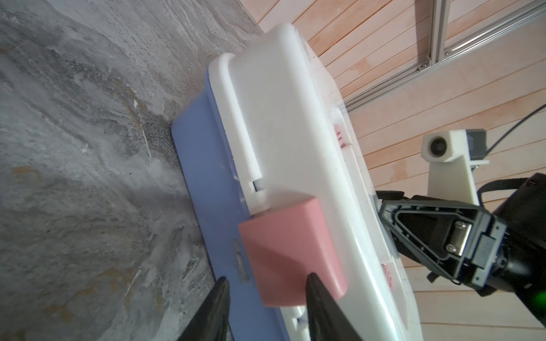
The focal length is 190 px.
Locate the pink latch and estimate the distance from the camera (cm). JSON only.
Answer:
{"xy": [289, 241], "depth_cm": 9.9}

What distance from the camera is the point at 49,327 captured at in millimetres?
91

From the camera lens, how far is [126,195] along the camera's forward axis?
0.134m

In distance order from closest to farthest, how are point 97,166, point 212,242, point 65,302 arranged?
point 65,302 < point 97,166 < point 212,242

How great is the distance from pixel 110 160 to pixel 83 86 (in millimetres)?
52

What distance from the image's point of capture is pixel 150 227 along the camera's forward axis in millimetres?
140

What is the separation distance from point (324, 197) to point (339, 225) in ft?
0.052

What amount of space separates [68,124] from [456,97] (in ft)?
2.999

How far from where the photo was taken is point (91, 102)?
13.4 centimetres

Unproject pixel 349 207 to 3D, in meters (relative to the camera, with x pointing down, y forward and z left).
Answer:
(0.016, 0.104, -0.044)

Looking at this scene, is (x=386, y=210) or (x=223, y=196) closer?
(x=223, y=196)

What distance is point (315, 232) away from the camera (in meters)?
0.095

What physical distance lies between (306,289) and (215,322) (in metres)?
0.044

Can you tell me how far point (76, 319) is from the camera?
0.323ft

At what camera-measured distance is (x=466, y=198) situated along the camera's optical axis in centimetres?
18.9

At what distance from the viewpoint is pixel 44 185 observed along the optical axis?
10.4cm

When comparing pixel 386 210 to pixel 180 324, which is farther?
pixel 386 210

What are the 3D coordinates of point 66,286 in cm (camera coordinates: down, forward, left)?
(5.4, 9.9, 10.5)
